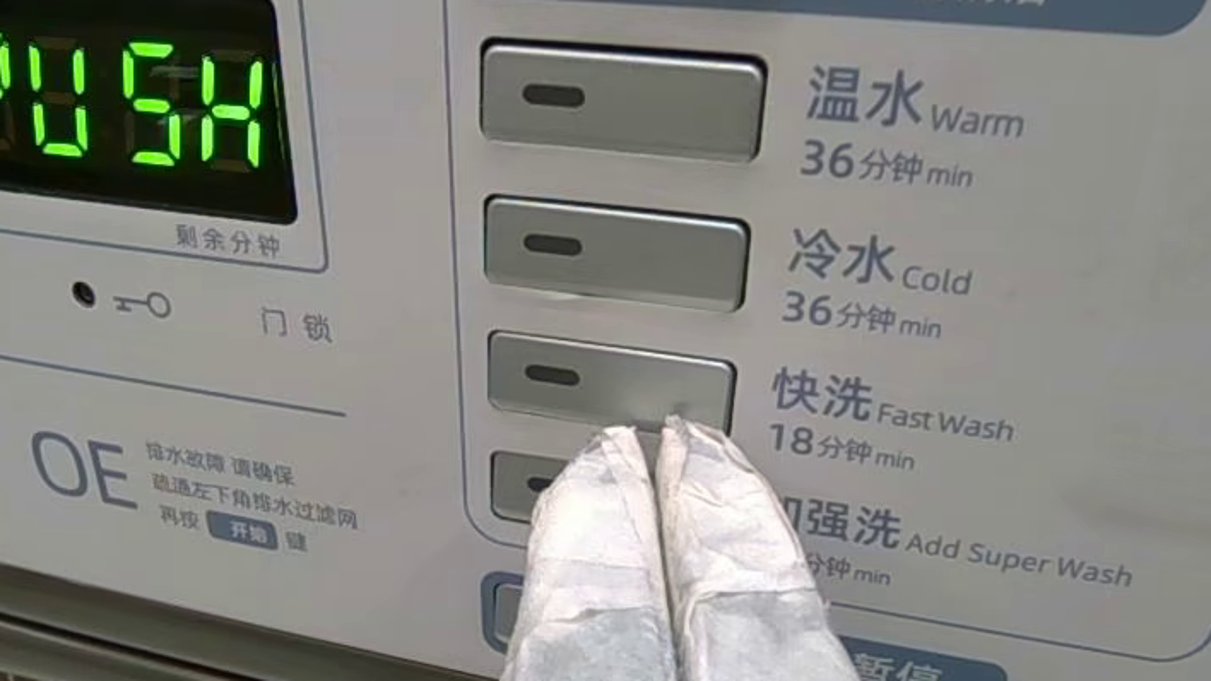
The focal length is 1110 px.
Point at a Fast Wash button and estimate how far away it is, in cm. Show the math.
Position in the image: (608, 382)
Edges: (488, 370), (733, 402)
Span in pixels = √((733 − 488)² + (402 − 370)²) = 247 px
Real span ≈ 3.4 cm
Depth = focal length × real span ÷ span in pixels = 1110 × 3.4 ÷ 247 = 15.3 cm
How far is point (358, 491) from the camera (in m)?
0.17
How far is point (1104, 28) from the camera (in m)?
0.12
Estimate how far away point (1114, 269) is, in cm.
13.2
